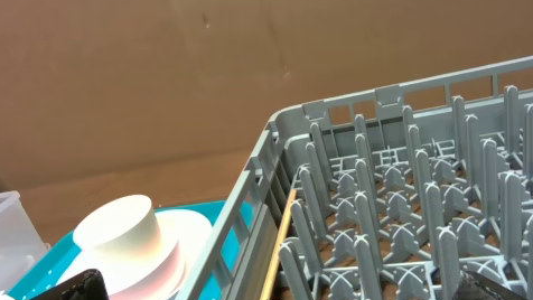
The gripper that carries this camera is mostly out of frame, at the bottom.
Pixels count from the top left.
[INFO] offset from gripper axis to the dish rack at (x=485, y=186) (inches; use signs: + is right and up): (7.2, -3.4)
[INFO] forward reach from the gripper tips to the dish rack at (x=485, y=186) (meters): 0.211
